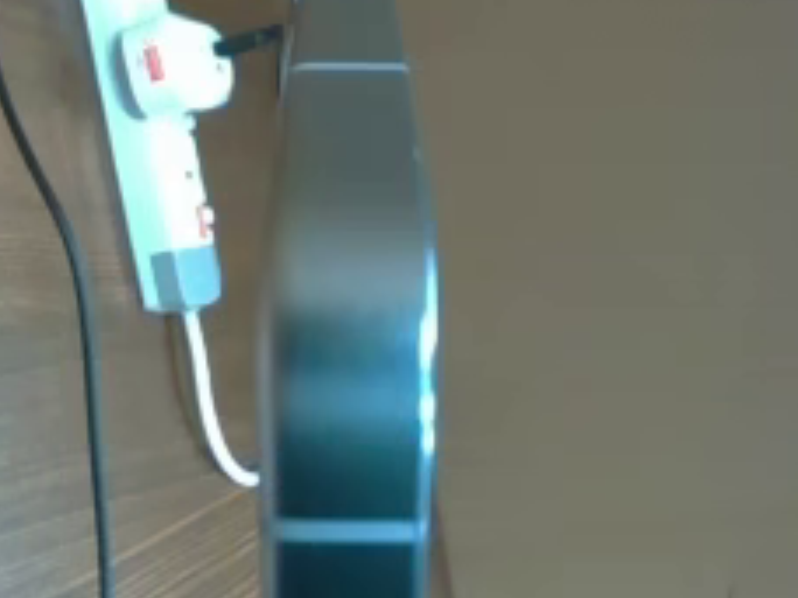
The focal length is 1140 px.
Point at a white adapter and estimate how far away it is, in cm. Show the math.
Location: (166, 75)
Endpoints: (105, 126), (221, 103)
Size in pixels = √((221 − 105)² + (126 − 103)²) = 118 px
True size ≈ 6.2 cm
Depth = focal length × true size / size in pixels = 1140 × 6.2 / 118 = 59.9 cm
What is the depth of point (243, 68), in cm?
76.8
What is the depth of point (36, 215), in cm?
52.3
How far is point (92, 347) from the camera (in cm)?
54.2
